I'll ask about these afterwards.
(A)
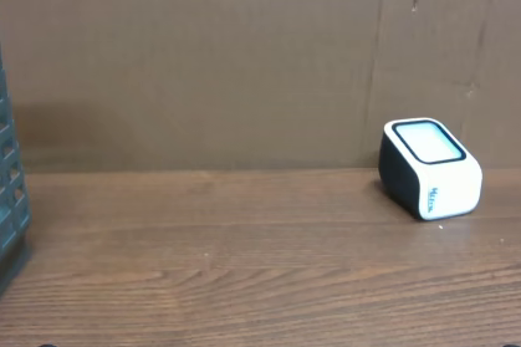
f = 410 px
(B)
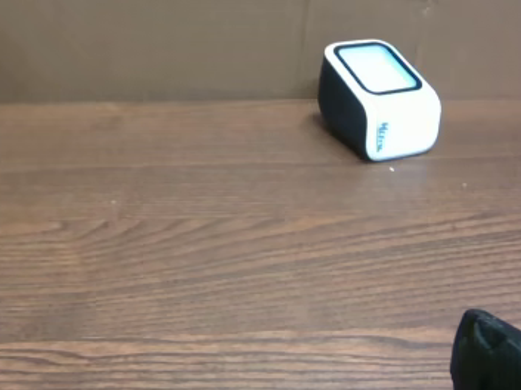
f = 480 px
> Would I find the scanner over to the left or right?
right
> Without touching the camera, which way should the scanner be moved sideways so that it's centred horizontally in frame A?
left
